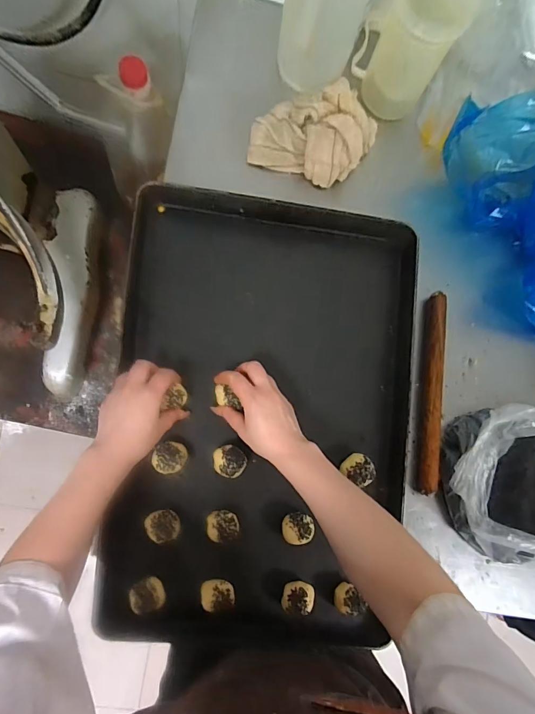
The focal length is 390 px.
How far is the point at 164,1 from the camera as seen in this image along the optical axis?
29.54 inches

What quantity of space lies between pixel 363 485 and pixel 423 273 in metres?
0.365

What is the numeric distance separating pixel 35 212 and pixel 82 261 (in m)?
0.120

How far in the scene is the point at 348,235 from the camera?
634mm

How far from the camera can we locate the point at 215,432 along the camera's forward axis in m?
0.535

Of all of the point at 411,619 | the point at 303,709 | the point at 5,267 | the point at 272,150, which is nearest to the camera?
the point at 303,709

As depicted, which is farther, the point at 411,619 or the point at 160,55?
the point at 160,55

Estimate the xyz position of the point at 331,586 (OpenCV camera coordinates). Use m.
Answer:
(0.088, 0.324, 0.485)

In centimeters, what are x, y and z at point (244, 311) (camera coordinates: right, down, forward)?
(-3.7, -5.0, 59.5)

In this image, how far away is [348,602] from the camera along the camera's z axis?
0.463 metres

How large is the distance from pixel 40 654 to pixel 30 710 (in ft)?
0.125

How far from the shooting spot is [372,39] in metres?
0.666

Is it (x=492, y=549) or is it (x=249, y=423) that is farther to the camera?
(x=492, y=549)

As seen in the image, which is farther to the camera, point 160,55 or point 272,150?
point 160,55

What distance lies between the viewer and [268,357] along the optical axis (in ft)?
1.938

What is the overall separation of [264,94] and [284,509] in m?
0.729

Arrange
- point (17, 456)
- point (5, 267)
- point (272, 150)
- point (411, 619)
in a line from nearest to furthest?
point (411, 619), point (272, 150), point (5, 267), point (17, 456)

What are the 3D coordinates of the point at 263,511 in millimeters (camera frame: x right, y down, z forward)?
(-8, 227, 516)

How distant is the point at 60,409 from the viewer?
812 millimetres

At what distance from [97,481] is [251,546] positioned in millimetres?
247

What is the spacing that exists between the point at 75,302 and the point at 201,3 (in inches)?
20.07

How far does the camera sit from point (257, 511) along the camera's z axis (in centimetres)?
51.5

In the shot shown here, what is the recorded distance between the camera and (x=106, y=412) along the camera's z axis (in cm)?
43.4
